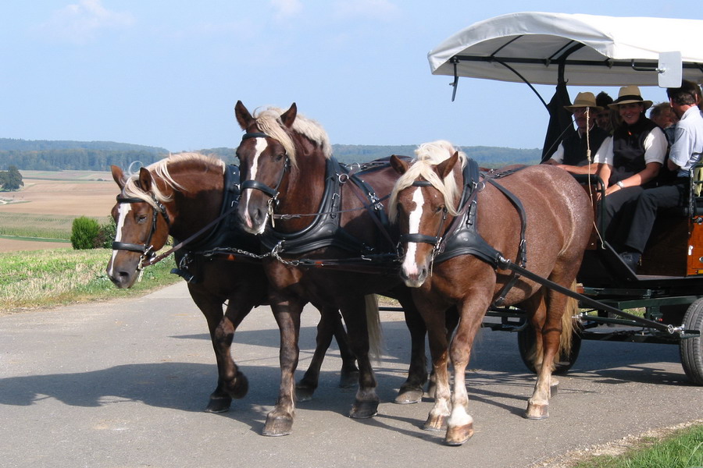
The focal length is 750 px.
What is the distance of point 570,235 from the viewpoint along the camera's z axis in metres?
6.00

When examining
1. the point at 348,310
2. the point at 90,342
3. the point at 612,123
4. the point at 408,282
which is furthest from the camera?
the point at 90,342

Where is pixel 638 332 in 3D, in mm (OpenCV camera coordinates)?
(2477, 853, 6504)

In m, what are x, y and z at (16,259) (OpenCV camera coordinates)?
(-10.94, 0.83, 24.62)

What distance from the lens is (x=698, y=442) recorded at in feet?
14.6

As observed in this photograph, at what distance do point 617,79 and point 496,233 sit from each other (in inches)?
154

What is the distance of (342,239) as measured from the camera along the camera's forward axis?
17.3 ft

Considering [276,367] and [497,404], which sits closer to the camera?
[497,404]

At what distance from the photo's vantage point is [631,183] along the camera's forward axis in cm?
628

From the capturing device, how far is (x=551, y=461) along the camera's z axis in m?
4.48

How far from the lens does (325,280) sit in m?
5.27

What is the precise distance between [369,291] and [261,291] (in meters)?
0.83

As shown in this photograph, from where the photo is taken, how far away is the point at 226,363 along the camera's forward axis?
574cm

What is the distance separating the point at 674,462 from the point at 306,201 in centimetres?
276

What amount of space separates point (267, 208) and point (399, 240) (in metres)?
0.90

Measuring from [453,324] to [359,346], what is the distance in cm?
123

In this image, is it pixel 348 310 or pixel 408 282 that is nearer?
pixel 408 282

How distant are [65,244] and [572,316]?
131ft

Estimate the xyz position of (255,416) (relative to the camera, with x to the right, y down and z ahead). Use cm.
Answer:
(-74, 140, 577)

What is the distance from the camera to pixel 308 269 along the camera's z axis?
522cm

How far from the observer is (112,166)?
5.52 meters

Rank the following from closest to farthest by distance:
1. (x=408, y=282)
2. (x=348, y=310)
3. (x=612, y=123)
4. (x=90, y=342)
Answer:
(x=408, y=282) < (x=348, y=310) < (x=612, y=123) < (x=90, y=342)

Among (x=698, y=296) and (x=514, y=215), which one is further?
(x=698, y=296)
